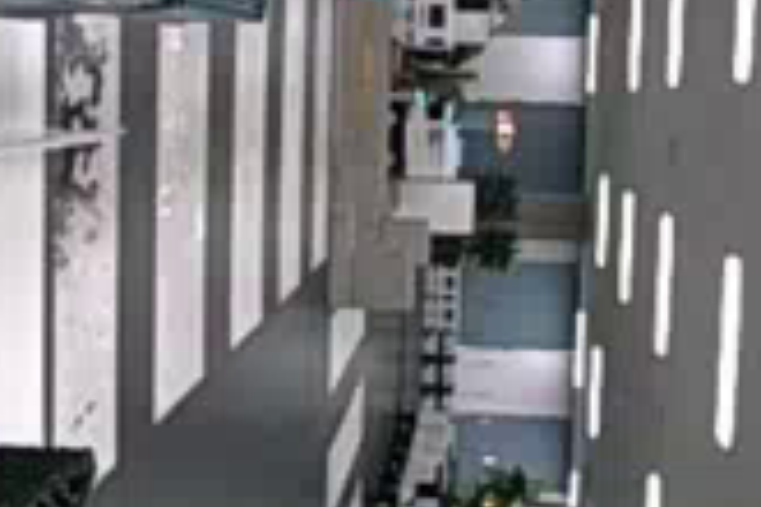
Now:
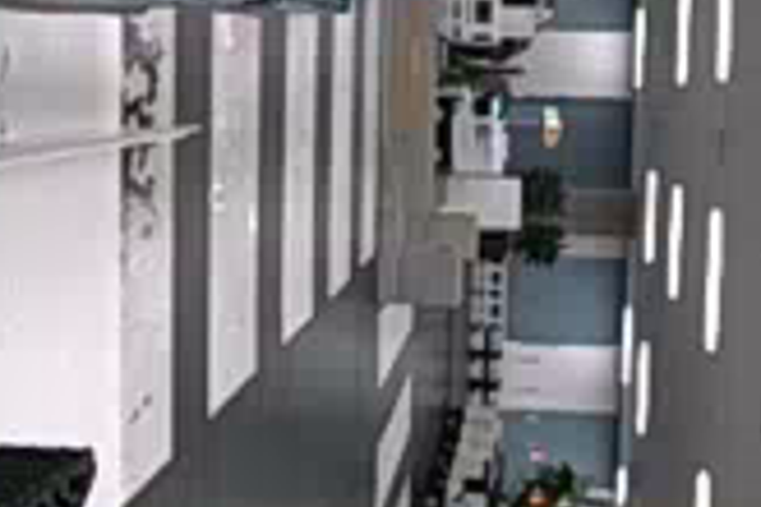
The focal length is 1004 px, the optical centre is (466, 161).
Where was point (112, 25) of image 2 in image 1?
[35, 26]
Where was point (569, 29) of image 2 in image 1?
[522, 34]
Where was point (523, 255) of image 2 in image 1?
[476, 260]
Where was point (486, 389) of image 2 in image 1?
[439, 394]
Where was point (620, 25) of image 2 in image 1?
[573, 30]
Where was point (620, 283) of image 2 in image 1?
[573, 287]
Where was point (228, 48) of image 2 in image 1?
[175, 50]
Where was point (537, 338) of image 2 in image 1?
[490, 343]
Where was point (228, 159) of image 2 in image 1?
[174, 161]
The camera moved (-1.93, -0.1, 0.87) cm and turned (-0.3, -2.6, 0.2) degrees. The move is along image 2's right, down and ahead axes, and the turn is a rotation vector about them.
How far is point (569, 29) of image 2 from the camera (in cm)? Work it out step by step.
In image 1: (522, 34)
Lens distortion: small
Corrected for the turn = (522, 34) rotated by (0.3, 2.6, -0.2) degrees = (567, 28)
Parallax in x = 567 - 569 = -2 px, too small to triangulate
Depth by eye: about 1190.9 cm
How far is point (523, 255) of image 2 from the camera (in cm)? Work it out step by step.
In image 1: (476, 260)
Lens distortion: small
Corrected for the turn = (476, 260) rotated by (0.3, 2.6, -0.2) degrees = (522, 255)
Parallax in x = 522 - 523 = -1 px, too small to triangulate
Depth by eye: about 1212.1 cm
